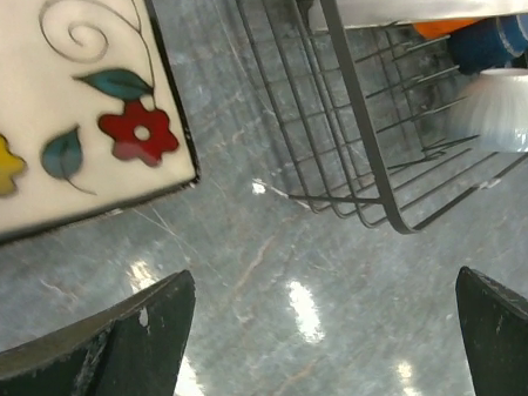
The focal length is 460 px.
If the camera image were accidentally flipped horizontally twice, which side of the gripper would the dark blue mug be on, left or right? -> right
From the camera's view, to sweep the dark blue mug away from the gripper, do you sweep to the right? -> yes
Would turning the camera to the right make the dish rack at 360,99 drift toward the edge of the frame? -> no
